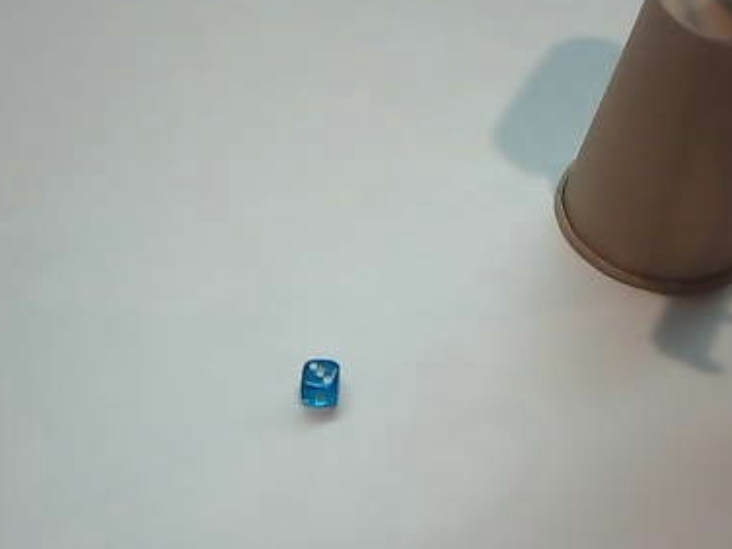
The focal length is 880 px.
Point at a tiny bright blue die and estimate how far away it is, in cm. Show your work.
Location: (320, 372)
Opposite edges: (318, 408), (322, 359)
Apparent span = sqrt((322 - 318)**2 + (408 - 359)**2) = 49 px
Physical span ~ 1.5 cm
Distance = focal length * physical span / apparent span = 880 * 1.5 / 49 = 26.9 cm
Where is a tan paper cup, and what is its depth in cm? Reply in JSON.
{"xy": [666, 191], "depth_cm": 28.1}
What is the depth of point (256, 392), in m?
0.282
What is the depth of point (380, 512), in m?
0.258
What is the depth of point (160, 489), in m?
0.263
